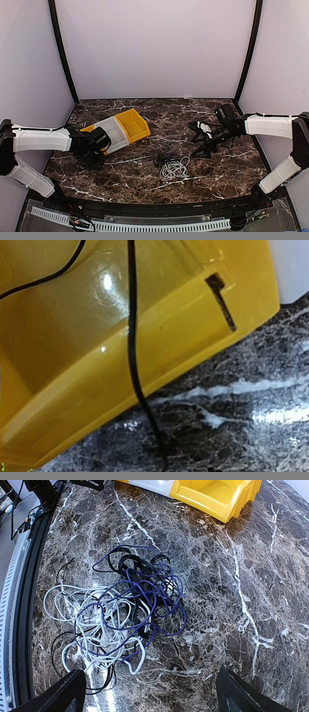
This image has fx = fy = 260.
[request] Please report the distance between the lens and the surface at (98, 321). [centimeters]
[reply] About 10.8 cm
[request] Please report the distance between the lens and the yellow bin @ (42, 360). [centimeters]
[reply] About 11.6 cm
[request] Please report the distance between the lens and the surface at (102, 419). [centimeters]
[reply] About 8.3 cm
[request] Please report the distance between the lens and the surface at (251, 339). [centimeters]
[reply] About 10.2 cm
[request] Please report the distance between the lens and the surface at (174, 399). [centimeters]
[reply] About 11.3 cm
